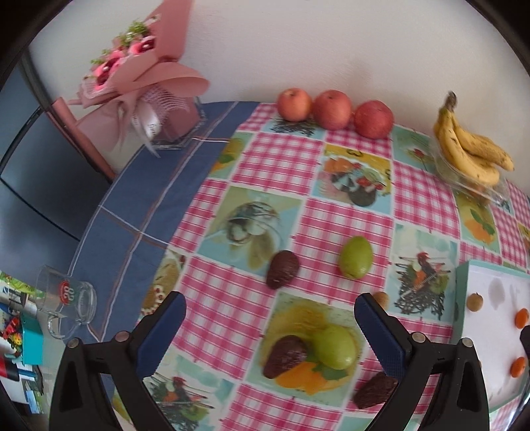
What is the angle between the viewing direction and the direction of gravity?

roughly 32 deg

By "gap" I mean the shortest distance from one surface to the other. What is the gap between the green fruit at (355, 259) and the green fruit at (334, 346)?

roughly 0.051 metres

